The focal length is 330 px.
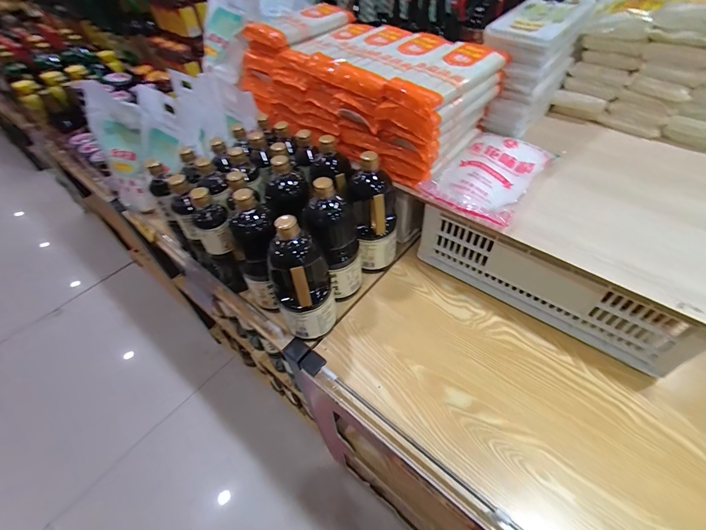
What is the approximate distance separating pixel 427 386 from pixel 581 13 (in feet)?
2.669

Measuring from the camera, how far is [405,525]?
1.142 meters

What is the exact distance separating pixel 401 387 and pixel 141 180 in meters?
0.877

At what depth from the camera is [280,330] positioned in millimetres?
693

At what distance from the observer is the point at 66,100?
1082 millimetres

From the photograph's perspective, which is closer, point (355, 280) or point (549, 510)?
point (549, 510)

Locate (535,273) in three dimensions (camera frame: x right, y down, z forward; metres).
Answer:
(0.355, 0.017, 0.648)

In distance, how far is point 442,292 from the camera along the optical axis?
0.763m

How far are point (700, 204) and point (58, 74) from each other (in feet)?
6.119

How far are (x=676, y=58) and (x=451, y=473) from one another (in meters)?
0.937

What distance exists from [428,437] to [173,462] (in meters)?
1.335

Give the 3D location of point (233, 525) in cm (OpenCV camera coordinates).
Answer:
(-45.0, 98.3, 125.8)

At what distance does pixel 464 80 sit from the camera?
624 millimetres

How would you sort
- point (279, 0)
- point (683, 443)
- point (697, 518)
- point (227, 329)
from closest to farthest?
point (697, 518), point (683, 443), point (279, 0), point (227, 329)

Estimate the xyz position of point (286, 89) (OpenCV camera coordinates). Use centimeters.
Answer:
(-15.6, -41.0, 77.8)

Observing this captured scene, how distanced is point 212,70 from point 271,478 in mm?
1441

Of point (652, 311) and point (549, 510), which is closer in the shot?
point (549, 510)

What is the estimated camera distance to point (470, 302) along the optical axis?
740 millimetres

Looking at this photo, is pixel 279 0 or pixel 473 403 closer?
pixel 473 403

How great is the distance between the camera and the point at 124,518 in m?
1.282

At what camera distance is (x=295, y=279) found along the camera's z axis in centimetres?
55.4

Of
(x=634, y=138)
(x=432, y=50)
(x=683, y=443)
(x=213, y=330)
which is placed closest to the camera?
(x=683, y=443)

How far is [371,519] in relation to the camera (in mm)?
1171
